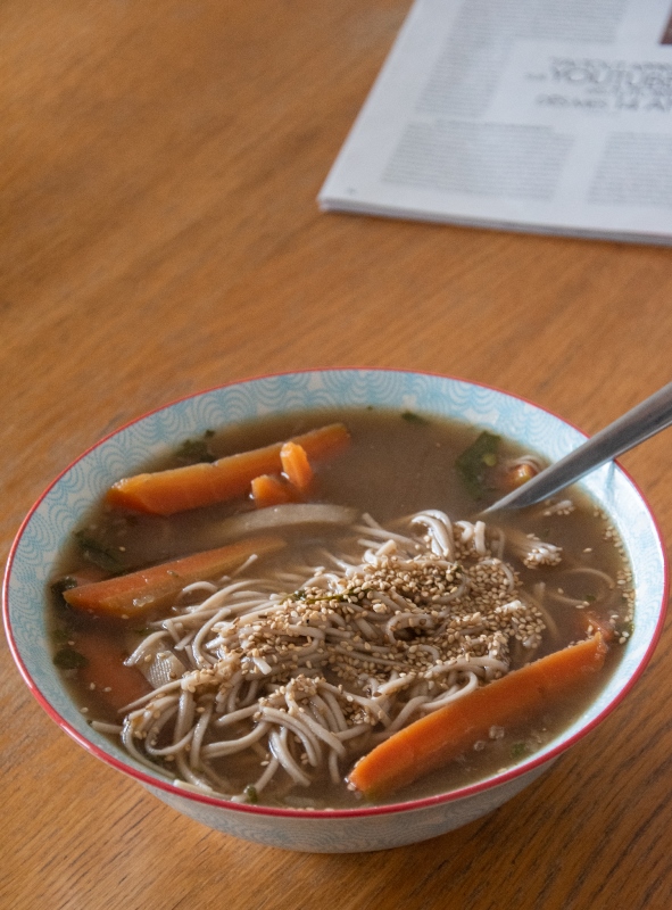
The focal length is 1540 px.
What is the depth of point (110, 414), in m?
0.493
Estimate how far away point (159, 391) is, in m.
0.502
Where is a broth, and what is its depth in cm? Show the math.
Position in the image: (388, 495)
Edges: (56, 609), (624, 568)
Span in the image = √((624 − 56)² + (609 − 568)²) = 569 px
Physical span ≈ 15.1 cm
Distance = focal length × physical span / span in the image = 1540 × 15.1 / 569 = 40.9 cm
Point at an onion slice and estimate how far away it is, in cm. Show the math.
Position in the image: (285, 518)
Edges: (217, 527), (356, 510)
Span in the image = √((356 − 217)² + (527 − 510)²) = 140 px
Physical span ≈ 3.8 cm
Distance = focal length × physical span / span in the image = 1540 × 3.8 / 140 = 41.8 cm
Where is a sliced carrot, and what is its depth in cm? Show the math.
Position in the image: (474, 718)
Edges: (354, 784), (606, 647)
Span in the image = √((606 − 354)² + (784 − 647)²) = 287 px
Physical span ≈ 6.7 cm
Distance = focal length × physical span / span in the image = 1540 × 6.7 / 287 = 36.0 cm
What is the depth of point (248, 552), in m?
0.412
